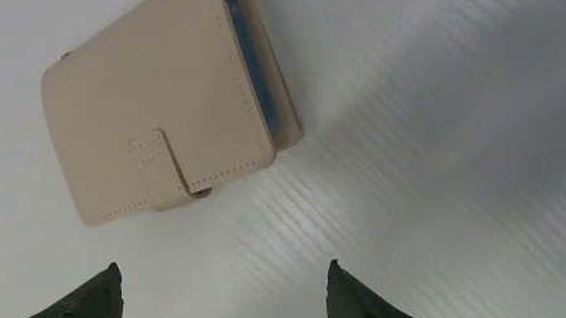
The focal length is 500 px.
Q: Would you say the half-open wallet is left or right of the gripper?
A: left
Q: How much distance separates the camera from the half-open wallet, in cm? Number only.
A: 19.1
